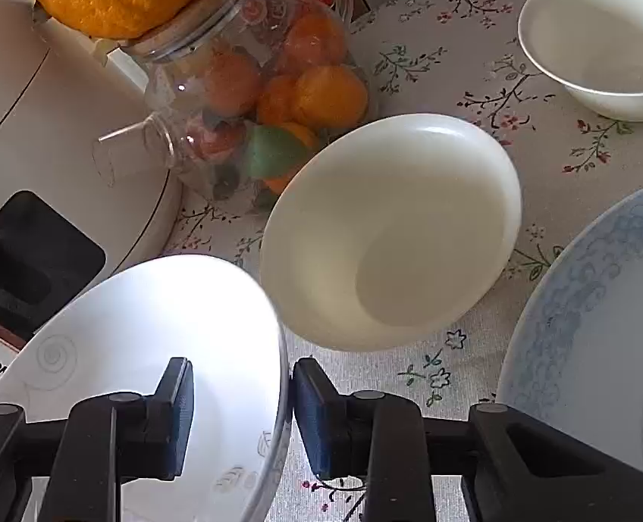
Input: i need the depth for the cream bowl seen at [394, 227]
[centimetres] Roughly is fine. Leave out the unit.
Output: 28
Input: i need the depth for the spot at [443, 392]
[centimetres] Roughly is fine. Leave out the unit.
Output: 22
Input: i need the depth for the spot at [561, 129]
[centimetres] Roughly is fine. Leave out the unit.
Output: 27
Input: i need the depth for the spot at [315, 309]
[centimetres] Roughly is fine. Leave out the unit.
Output: 24
Input: i need the depth for the spot at [355, 204]
[centimetres] Roughly is fine. Leave out the unit.
Output: 27
Input: i need the depth for the spot at [460, 104]
[centimetres] Roughly is fine. Leave out the unit.
Output: 31
Input: Is the spot at [357, 193] or is the spot at [132, 291] the farther one from the camera?
Output: spot at [357, 193]
